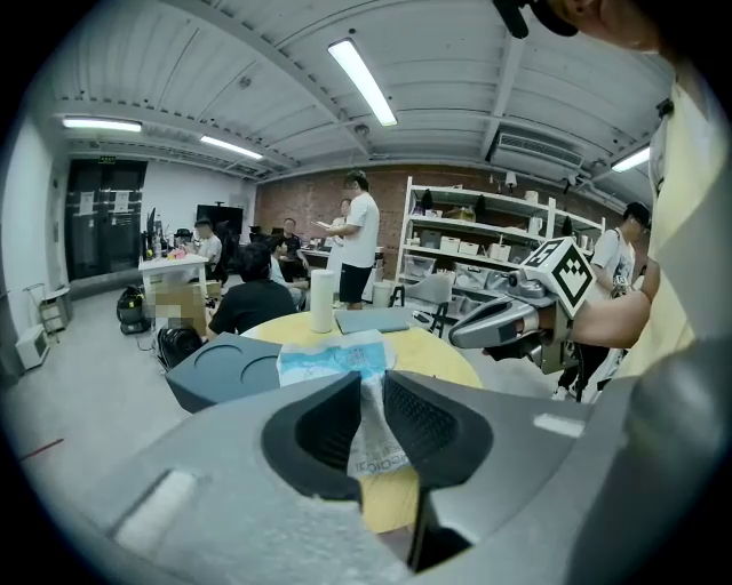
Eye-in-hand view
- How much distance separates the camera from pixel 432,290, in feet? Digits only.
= 4.9
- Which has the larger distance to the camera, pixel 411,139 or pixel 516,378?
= pixel 411,139
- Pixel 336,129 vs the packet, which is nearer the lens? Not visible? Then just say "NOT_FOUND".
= packet
